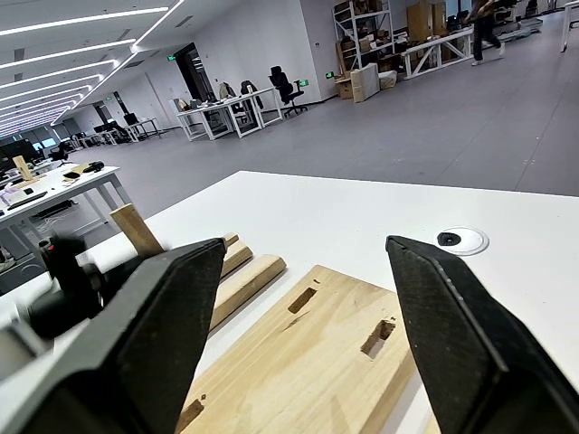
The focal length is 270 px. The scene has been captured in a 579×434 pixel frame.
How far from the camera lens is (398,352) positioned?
199 mm

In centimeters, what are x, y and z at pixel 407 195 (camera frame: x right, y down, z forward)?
(16.9, -5.5, 43.0)

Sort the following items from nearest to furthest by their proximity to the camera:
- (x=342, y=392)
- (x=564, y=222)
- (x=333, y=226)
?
(x=342, y=392) → (x=564, y=222) → (x=333, y=226)

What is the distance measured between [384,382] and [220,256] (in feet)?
0.500

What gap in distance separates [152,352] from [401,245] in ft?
0.240

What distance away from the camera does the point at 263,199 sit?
59.7cm

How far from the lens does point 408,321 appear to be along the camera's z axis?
0.085 metres

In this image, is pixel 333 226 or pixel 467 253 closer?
pixel 467 253

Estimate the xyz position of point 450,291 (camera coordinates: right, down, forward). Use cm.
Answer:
(3.4, 1.4, 6.1)

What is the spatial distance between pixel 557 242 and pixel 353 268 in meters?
0.202

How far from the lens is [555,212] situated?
0.996 feet

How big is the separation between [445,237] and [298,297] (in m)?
0.189

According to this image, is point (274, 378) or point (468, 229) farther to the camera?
point (468, 229)

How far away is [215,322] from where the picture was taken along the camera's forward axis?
0.311m

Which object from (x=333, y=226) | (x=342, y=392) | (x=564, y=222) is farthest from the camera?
(x=333, y=226)

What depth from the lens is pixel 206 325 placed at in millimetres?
85

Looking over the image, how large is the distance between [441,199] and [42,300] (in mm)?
485

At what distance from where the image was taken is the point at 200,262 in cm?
8.2

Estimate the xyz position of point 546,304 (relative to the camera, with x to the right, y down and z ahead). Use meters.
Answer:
(0.201, 0.060, 0.222)

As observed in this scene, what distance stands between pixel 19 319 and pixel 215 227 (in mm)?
325

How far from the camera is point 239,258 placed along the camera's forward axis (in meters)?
0.407

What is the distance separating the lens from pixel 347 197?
48.6 centimetres

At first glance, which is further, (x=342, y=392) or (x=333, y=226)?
(x=333, y=226)
